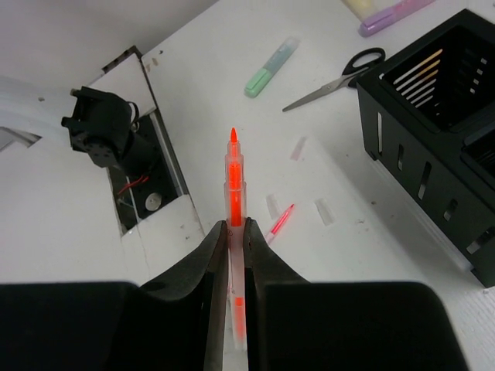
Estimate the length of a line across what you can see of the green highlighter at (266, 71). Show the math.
Real size ≈ 12.5 cm
Endpoints: (246, 95), (295, 38)
Size in the image = √((295 - 246)² + (95 - 38)²) = 75 px
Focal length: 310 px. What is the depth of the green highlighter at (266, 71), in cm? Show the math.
Distance from the camera = focal length · real size / size in the image = 310 · 12.5 / 75 = 51.7 cm
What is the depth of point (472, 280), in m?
0.285
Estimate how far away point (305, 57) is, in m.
0.471
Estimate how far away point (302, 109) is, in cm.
43.6
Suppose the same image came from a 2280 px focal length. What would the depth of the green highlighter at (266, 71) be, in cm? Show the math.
Distance from the camera = focal length · real size / size in the image = 2280 · 12.5 / 75 = 380.0 cm
